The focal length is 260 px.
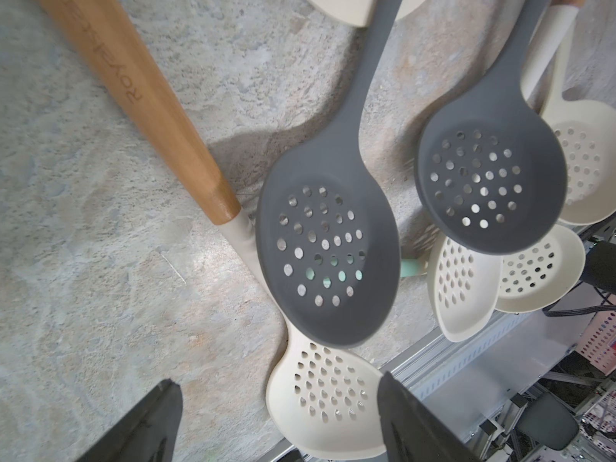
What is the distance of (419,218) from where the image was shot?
233mm

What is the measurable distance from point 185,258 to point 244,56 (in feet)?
0.32

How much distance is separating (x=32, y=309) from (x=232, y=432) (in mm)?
186

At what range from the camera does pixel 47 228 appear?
10.0 centimetres

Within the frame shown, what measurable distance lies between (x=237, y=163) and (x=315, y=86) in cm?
5.6

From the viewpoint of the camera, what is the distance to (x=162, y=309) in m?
0.14

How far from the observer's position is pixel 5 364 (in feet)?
0.36

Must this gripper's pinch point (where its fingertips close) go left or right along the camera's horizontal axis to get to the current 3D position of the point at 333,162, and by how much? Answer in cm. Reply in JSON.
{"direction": "right", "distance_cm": 2.4}

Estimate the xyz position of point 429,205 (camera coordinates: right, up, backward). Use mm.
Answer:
(79, 15, -183)

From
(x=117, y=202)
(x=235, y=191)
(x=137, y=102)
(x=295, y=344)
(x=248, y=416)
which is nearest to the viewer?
(x=137, y=102)

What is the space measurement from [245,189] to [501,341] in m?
0.53

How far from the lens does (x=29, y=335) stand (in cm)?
11.0

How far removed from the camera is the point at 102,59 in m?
0.08

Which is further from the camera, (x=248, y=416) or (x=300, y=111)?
(x=248, y=416)

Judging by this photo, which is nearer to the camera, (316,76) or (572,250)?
(316,76)

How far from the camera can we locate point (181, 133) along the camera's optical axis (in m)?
0.10

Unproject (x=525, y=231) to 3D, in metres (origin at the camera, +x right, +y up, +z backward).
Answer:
(0.142, -0.001, -0.187)

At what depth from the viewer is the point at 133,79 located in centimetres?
8.6

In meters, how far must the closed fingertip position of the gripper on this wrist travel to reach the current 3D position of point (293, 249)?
0.07

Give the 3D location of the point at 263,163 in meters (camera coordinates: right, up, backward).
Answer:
(-0.025, 0.034, -0.140)

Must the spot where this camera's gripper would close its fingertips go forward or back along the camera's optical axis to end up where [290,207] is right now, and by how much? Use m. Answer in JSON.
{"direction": "forward", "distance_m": 0.049}

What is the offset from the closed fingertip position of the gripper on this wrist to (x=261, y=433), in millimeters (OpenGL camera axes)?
(-36, -132, -150)

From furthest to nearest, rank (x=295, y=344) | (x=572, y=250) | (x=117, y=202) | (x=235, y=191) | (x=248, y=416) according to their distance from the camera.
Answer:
(x=572, y=250) > (x=248, y=416) > (x=295, y=344) > (x=235, y=191) > (x=117, y=202)

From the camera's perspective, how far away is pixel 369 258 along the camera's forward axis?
0.547 ft

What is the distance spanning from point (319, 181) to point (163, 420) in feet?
0.40

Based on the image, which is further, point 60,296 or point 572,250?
point 572,250

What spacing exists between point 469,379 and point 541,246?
0.28m
